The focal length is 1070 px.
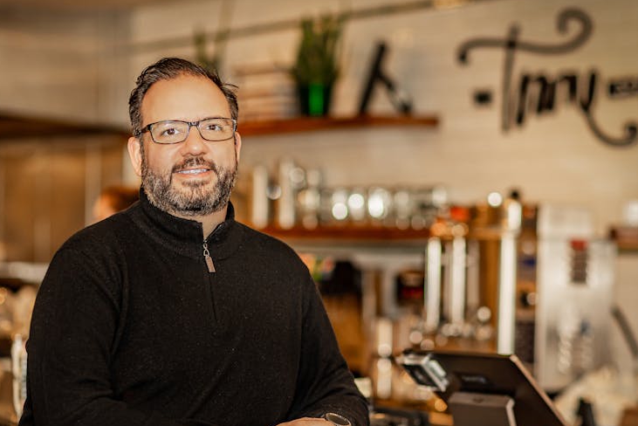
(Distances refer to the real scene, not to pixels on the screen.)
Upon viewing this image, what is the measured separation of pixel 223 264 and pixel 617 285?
3316 millimetres

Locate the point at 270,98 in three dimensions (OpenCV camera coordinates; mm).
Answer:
(-283, -663, 6219)

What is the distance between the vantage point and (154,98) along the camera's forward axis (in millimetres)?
2207

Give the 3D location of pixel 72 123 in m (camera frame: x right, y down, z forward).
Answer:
(-1.62, -0.59, 7.04)

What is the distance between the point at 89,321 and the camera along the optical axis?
6.53 ft

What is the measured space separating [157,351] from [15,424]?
1.04 meters

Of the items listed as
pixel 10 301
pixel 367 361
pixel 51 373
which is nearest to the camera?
pixel 51 373

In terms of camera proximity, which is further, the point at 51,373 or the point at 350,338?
the point at 350,338

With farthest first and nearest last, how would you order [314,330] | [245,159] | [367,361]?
[245,159] → [367,361] → [314,330]

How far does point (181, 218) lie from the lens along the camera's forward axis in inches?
86.8

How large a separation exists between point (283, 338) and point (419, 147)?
375 centimetres

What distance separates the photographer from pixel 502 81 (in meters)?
5.55

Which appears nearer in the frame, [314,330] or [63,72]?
[314,330]

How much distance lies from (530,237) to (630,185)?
713 millimetres

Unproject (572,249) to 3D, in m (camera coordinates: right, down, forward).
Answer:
(1.13, 0.16, 4.77)

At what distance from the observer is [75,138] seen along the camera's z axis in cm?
742

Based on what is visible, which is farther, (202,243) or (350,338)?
(350,338)

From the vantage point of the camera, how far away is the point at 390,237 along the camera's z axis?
5.57 meters

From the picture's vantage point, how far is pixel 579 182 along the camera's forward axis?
5.26m

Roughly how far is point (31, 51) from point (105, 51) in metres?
0.58

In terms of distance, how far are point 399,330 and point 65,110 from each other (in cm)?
311

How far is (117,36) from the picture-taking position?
7.32 meters

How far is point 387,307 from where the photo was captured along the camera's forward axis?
5.98m
